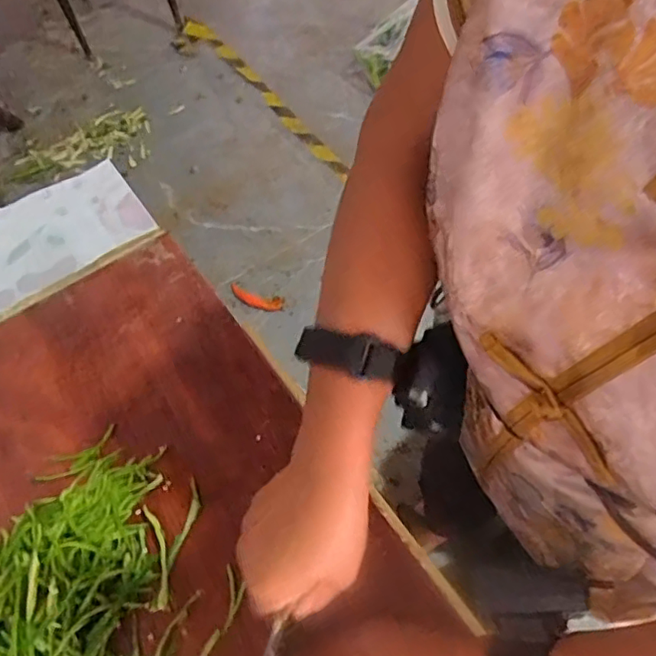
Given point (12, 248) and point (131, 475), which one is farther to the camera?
point (12, 248)

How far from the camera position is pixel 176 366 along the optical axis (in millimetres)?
540

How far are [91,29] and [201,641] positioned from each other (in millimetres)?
2457

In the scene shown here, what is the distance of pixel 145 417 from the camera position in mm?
514

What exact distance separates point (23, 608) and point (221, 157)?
5.093 feet

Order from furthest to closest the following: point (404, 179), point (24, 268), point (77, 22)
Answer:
point (77, 22), point (24, 268), point (404, 179)

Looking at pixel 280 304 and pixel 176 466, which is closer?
pixel 176 466

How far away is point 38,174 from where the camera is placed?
1.77 metres

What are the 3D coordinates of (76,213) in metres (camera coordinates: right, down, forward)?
(-0.287, -0.130, 0.664)

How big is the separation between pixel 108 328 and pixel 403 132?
15.00 inches

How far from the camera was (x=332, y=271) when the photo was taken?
340 millimetres

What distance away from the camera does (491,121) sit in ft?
0.74

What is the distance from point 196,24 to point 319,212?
3.621 feet

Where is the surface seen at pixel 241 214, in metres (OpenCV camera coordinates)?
(-0.242, -0.320, 1.645)

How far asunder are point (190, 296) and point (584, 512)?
401 millimetres

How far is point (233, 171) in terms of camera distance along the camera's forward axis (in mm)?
1736

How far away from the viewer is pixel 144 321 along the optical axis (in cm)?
56.9

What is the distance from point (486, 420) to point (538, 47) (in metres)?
0.25

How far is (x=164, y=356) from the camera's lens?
0.55 meters

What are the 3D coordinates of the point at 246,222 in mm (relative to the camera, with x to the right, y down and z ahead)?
(-227, -293, 1630)

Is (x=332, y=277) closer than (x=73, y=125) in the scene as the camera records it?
Yes

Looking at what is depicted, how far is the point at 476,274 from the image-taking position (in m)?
0.26

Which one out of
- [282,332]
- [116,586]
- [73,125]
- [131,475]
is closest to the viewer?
[116,586]
